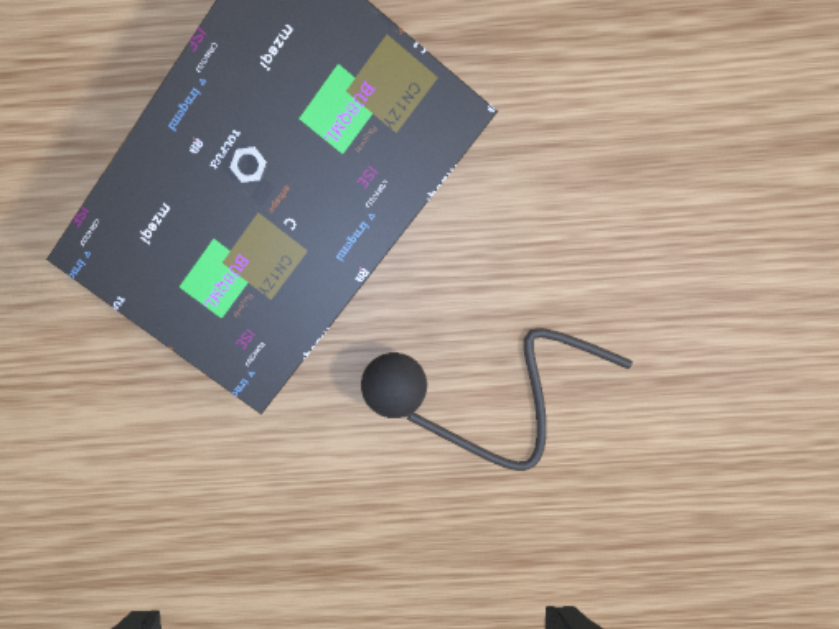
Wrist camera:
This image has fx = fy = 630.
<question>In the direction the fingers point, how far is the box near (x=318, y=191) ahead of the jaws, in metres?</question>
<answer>Approx. 0.205 metres.</answer>
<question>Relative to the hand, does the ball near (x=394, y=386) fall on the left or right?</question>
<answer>Looks like right.</answer>
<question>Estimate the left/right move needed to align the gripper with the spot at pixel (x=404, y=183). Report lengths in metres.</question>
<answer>Roughly 0.029 metres to the right.</answer>
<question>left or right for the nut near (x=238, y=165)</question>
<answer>The answer is left.</answer>
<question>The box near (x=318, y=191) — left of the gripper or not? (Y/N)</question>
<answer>Y.</answer>
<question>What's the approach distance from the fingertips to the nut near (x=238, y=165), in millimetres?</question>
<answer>The nut near (x=238, y=165): 198 millimetres.</answer>
